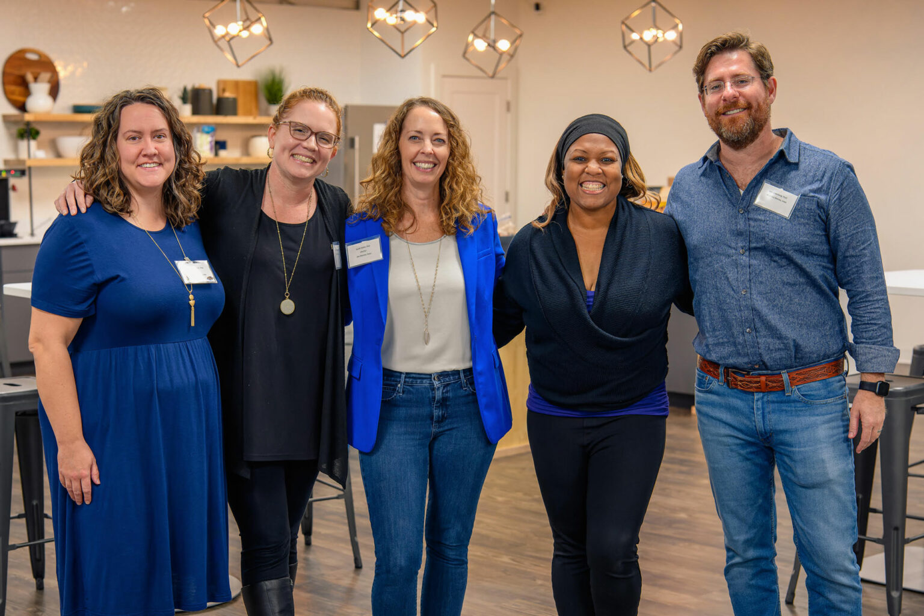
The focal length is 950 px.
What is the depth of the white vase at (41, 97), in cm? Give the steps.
Edge pixels: (40, 81), (40, 113)
Actual size ≈ 27.1 cm
Size in the image = 113 - 81 = 32 px
Distance from the camera = focal length × actual size / size in the image = 950 × 27.1 / 32 = 804.5 cm
